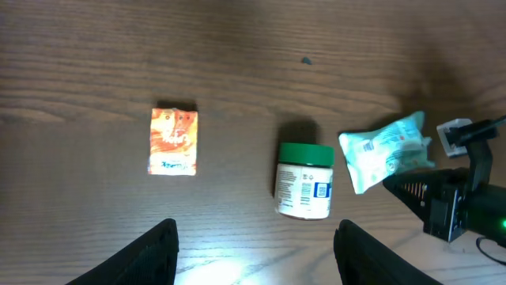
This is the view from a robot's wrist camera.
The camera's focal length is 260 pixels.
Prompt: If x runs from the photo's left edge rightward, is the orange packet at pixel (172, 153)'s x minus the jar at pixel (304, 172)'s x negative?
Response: yes

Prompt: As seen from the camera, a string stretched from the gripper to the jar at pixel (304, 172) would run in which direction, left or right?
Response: right

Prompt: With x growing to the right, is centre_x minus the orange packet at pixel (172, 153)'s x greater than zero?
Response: yes

